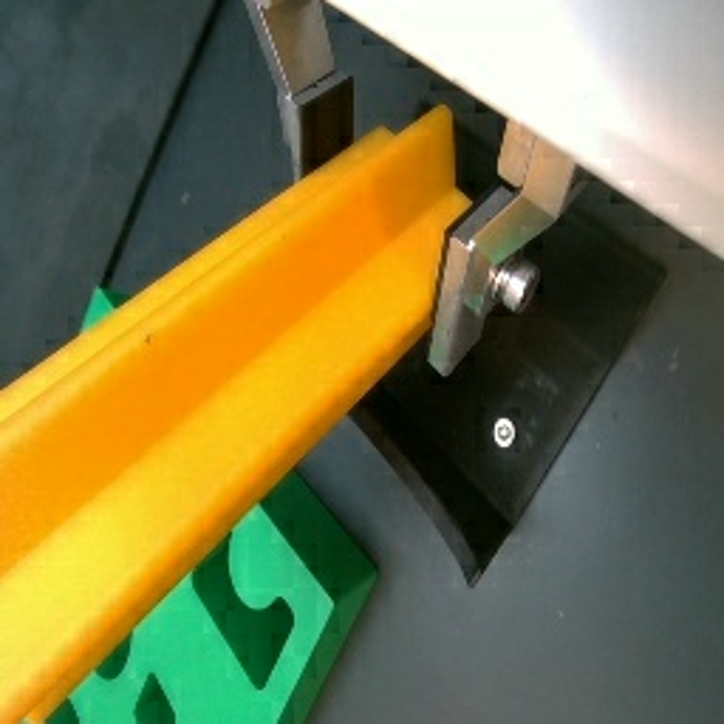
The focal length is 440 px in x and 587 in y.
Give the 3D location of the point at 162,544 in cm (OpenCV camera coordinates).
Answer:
(-4.5, 3.2, 10.4)

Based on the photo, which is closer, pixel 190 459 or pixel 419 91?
pixel 190 459

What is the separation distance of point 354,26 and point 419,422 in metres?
0.189

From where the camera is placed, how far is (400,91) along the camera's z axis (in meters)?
0.257

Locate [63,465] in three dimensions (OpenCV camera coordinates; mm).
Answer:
(-67, 17, 101)

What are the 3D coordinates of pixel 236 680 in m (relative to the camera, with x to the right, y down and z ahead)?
(-0.060, 0.120, 0.224)

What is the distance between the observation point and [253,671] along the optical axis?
22.4cm

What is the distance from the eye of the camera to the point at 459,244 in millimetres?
111

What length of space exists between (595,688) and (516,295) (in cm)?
15.9

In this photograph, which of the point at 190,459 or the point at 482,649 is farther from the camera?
the point at 482,649

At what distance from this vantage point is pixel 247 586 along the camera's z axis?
0.734 feet

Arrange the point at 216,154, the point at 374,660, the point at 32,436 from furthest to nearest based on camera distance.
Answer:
the point at 216,154 → the point at 374,660 → the point at 32,436

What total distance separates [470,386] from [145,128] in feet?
0.946

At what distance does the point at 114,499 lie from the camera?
107 mm

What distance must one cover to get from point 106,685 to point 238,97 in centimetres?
30.4

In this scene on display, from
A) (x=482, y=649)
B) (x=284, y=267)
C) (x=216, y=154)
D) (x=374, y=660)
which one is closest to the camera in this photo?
(x=284, y=267)

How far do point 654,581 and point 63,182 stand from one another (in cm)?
42.1

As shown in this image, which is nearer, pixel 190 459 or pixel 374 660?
pixel 190 459

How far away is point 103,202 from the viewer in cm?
34.9

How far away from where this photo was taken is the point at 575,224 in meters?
0.192

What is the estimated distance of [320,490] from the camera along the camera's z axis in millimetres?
264

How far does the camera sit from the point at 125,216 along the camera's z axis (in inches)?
13.99
